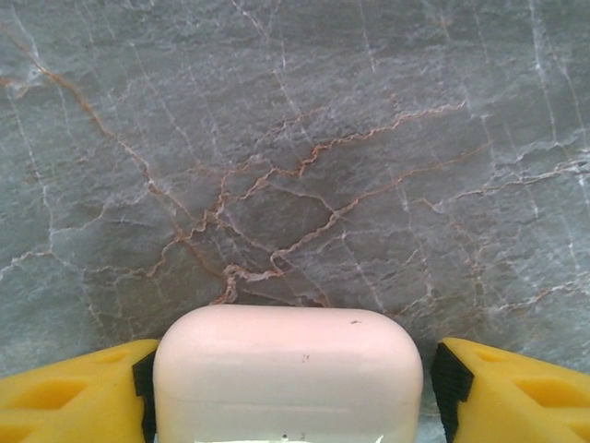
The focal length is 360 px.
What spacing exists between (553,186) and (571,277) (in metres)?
0.024

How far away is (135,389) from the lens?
0.077 meters

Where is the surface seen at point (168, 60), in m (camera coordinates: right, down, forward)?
(-0.030, -0.036, 0.082)

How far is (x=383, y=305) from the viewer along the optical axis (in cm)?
9.1

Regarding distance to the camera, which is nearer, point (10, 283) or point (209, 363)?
point (209, 363)

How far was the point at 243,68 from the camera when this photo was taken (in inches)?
3.24

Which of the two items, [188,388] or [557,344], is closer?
[188,388]

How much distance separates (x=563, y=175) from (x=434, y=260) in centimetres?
3.6

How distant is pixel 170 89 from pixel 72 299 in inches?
2.31

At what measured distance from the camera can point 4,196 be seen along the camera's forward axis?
8.8 cm

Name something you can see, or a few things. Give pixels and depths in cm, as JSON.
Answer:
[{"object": "case", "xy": [288, 374], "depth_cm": 7.0}]

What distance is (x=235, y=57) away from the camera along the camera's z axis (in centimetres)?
8.2

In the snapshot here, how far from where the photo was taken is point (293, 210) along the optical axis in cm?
8.7

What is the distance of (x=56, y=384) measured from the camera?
0.070 metres

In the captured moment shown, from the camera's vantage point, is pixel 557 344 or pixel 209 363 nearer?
pixel 209 363

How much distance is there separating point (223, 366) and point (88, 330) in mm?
46

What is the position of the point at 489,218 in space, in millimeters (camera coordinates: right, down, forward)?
(46, 0, 87)

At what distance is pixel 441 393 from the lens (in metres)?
0.088
